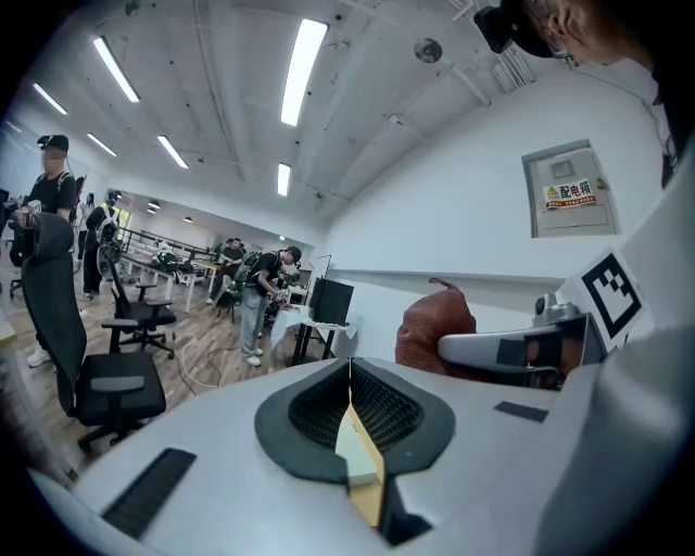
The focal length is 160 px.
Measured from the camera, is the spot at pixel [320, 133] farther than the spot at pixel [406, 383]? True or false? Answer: True.
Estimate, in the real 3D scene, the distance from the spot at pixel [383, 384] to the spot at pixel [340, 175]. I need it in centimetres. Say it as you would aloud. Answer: Three hundred sixty-four centimetres.
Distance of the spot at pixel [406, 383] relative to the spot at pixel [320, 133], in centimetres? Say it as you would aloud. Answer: Three hundred eleven centimetres.
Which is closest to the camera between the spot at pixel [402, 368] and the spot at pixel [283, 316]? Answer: The spot at pixel [402, 368].
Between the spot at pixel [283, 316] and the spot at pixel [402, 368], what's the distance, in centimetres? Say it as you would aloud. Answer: One hundred ninety-one centimetres.
